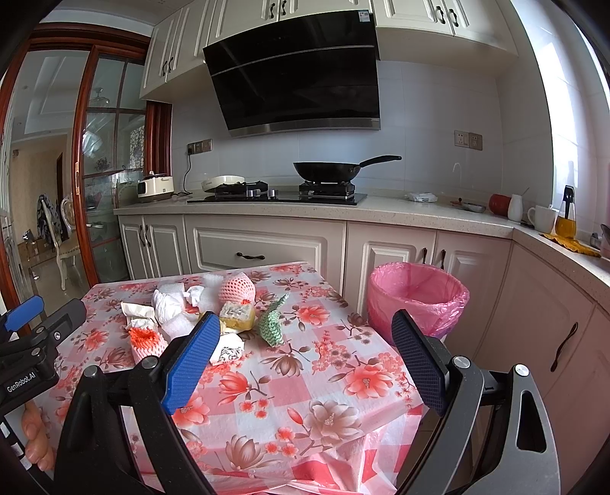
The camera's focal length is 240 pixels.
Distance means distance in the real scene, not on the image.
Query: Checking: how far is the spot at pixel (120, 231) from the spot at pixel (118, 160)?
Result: Around 1.9 ft.
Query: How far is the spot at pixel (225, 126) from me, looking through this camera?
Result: Close to 4.5 ft.
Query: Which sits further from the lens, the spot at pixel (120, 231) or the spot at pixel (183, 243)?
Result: The spot at pixel (120, 231), I'd say.
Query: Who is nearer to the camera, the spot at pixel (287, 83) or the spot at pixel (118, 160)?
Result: The spot at pixel (287, 83) sits closer.
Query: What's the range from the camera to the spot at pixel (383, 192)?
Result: Its depth is about 3.9 ft.
